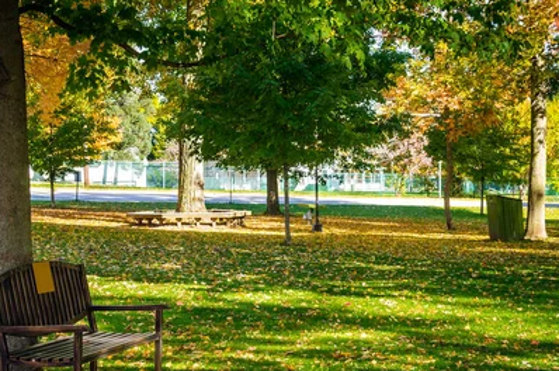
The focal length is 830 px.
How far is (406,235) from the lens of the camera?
25273mm

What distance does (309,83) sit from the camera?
2064 centimetres

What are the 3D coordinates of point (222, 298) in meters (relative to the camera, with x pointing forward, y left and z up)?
(11.92, 0.82, -1.64)

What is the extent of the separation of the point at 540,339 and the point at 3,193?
6.29m

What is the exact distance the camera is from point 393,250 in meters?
20.0

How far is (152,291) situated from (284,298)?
199cm

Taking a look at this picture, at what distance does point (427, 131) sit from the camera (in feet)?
93.2

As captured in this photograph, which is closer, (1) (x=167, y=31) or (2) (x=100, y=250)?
(1) (x=167, y=31)

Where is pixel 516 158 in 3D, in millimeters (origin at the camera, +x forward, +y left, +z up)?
(36811, -10444, 1206)

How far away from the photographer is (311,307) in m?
11.3

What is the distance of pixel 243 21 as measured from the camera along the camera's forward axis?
8819mm

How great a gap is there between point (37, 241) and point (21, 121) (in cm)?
1460

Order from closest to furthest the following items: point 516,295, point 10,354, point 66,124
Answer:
point 10,354
point 516,295
point 66,124

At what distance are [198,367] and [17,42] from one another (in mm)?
3384

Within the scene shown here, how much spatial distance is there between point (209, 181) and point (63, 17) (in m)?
70.1

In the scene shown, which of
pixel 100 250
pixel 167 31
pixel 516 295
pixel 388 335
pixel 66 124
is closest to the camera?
pixel 167 31

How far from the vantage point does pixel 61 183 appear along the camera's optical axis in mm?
77883

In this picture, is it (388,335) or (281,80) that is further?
(281,80)

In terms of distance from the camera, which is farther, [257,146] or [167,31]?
[257,146]

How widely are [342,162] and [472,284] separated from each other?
14582 millimetres

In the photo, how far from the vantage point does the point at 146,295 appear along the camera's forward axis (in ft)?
38.8

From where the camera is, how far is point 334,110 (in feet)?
69.7

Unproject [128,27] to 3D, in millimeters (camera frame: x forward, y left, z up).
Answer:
(6871, 1259, 1317)
